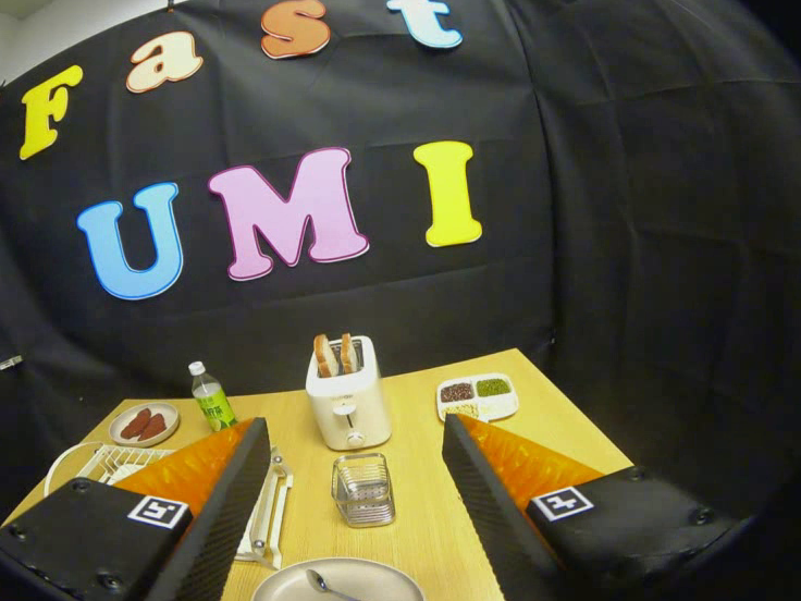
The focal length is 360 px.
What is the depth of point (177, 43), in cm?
69.5
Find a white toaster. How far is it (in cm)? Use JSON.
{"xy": [348, 395], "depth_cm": 52.9}
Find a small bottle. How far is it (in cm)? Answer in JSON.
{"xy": [210, 395], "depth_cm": 59.6}
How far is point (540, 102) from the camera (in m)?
0.863
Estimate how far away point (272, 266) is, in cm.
83.2
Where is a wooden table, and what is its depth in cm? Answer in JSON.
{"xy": [414, 527], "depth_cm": 36.3}
